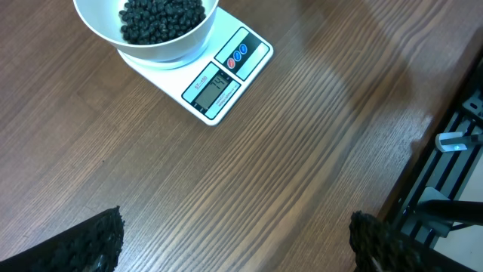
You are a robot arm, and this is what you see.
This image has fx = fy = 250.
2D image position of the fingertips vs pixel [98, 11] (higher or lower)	lower
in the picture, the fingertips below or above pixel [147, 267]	above
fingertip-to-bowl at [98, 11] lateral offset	177 millimetres left
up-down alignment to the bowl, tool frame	79 millimetres up
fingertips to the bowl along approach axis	263 millimetres
